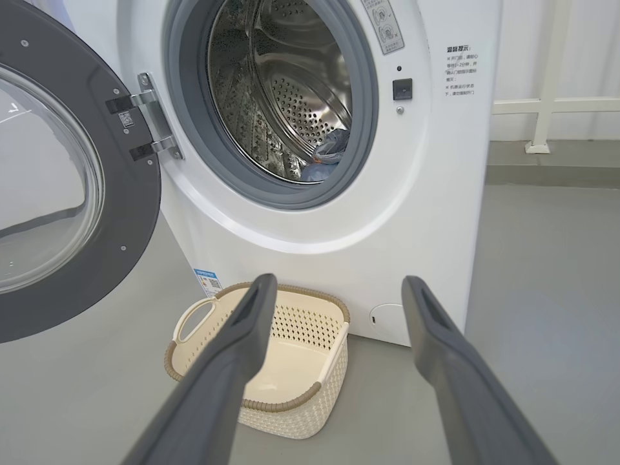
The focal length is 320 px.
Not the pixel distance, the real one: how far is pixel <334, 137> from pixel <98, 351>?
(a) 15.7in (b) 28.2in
b
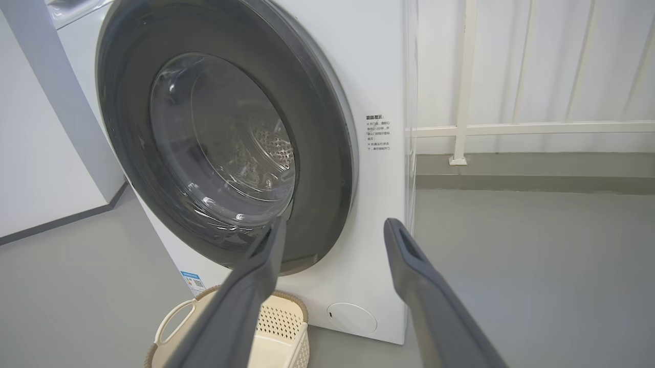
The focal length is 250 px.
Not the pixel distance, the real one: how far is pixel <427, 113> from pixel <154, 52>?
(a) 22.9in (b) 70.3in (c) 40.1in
c
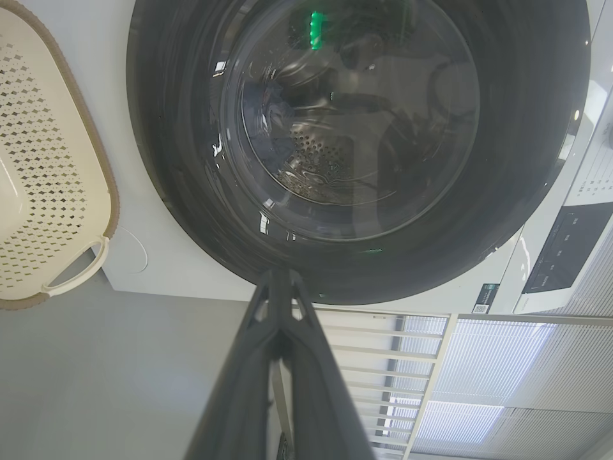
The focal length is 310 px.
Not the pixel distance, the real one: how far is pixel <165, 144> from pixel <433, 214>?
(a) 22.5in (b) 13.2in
b
